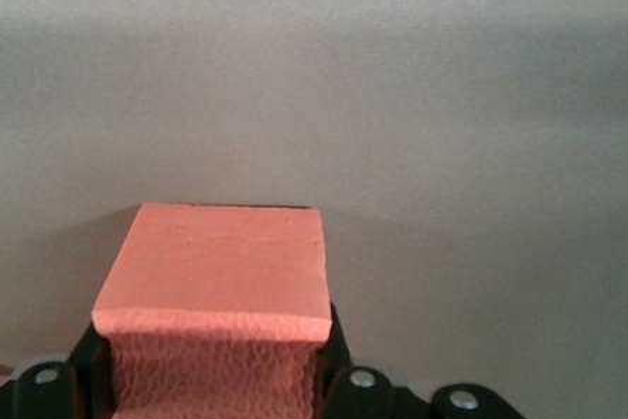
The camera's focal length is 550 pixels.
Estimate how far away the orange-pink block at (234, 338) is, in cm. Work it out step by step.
Actual size ≈ 5.4 cm
Opposite edges: (108, 338), (326, 338)
Size in pixels = 326 - 108 = 218 px
Distance = focal length * actual size / size in pixels = 550 * 5.4 / 218 = 13.6 cm
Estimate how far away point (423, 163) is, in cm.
18.2
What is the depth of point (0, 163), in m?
0.177
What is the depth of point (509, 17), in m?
0.171
